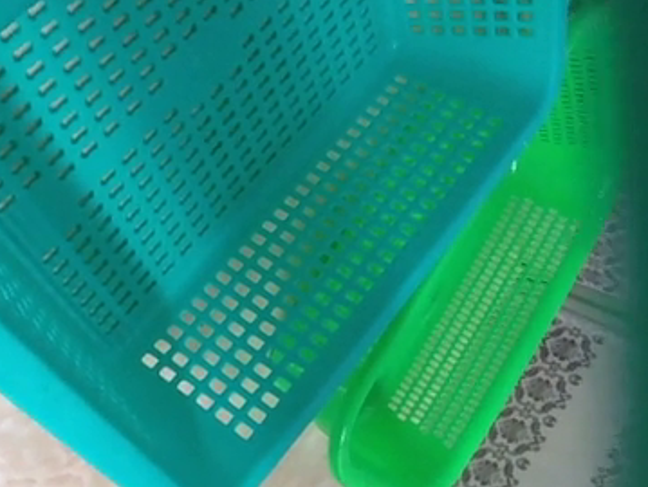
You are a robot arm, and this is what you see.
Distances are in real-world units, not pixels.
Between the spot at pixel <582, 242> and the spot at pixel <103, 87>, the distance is 49.4 centimetres.
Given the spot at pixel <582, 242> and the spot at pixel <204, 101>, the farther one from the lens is the spot at pixel <582, 242>.
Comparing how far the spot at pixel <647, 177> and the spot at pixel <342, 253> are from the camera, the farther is the spot at pixel <647, 177>.
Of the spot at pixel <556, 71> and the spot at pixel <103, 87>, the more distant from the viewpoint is the spot at pixel <556, 71>.
